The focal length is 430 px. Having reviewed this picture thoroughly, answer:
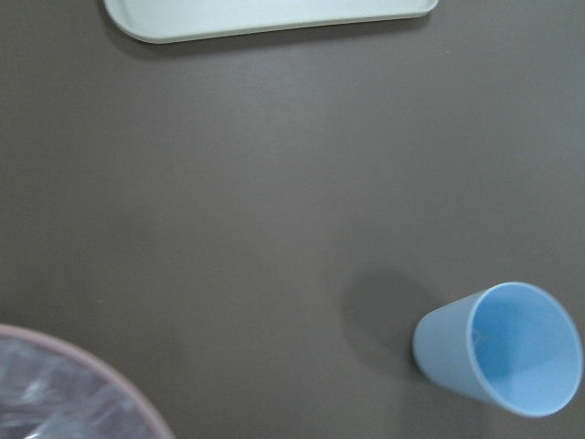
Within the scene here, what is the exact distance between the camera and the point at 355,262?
0.32 meters

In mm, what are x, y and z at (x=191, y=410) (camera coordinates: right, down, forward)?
(-64, 118, 267)

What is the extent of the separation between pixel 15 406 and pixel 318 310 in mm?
185

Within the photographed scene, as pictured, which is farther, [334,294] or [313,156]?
[313,156]

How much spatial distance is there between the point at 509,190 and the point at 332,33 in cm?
21.1

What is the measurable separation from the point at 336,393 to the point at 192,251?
0.456 feet

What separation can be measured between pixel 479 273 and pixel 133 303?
26.5 cm

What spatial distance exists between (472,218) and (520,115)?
12.8 centimetres

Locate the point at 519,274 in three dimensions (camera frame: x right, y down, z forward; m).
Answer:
(0.189, 0.044, 0.355)

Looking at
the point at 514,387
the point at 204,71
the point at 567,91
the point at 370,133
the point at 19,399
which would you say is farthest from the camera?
the point at 567,91

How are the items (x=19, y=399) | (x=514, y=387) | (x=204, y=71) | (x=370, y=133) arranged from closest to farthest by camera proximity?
(x=19, y=399) → (x=514, y=387) → (x=204, y=71) → (x=370, y=133)

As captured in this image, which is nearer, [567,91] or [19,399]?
[19,399]

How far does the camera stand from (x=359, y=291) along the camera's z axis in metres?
0.32

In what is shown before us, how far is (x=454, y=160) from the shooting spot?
372 millimetres

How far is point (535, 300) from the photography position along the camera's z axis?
26.2 cm

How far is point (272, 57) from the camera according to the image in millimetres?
357

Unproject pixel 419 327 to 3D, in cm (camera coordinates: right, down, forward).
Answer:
(9.2, 7.7, 31.1)

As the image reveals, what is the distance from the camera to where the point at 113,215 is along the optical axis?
0.29 metres

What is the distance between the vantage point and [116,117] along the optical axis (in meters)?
0.31

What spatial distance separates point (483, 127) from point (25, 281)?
0.39 meters

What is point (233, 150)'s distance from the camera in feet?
1.06

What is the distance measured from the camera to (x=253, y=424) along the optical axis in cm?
27.3

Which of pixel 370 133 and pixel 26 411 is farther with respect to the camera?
pixel 370 133
